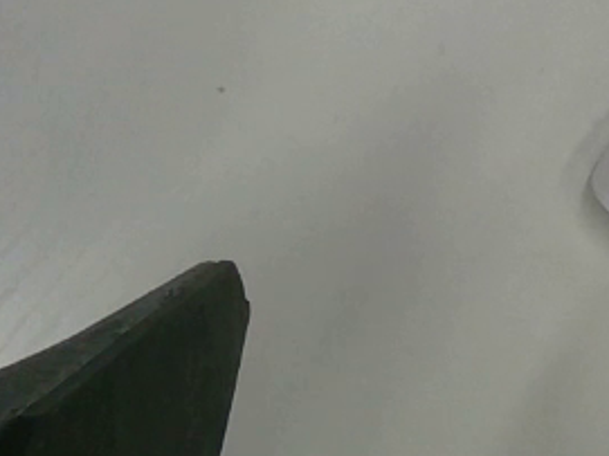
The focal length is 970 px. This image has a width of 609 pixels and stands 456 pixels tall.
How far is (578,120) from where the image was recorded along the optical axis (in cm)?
27.8

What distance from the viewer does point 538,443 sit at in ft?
0.836

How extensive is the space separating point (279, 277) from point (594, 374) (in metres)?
0.091

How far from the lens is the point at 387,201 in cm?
25.9

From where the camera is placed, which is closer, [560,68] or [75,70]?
[75,70]

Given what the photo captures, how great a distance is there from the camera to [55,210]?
0.241 meters

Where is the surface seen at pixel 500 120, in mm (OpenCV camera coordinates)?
(56, -31, 272)

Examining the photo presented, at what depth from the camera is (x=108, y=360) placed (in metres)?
0.108

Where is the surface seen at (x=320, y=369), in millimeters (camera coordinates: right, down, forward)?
(5, 34, 246)

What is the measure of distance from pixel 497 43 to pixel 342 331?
95 mm

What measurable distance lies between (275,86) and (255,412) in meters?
0.082

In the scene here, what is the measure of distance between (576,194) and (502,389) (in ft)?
0.200

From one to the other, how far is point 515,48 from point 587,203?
50mm

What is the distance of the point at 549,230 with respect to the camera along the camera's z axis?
10.55 inches

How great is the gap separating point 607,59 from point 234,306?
0.180 metres

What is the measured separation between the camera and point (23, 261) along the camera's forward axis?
0.237 m

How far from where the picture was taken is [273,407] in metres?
0.242

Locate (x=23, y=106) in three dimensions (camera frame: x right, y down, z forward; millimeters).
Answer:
(-63, -29, 244)

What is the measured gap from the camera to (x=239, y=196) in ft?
0.823
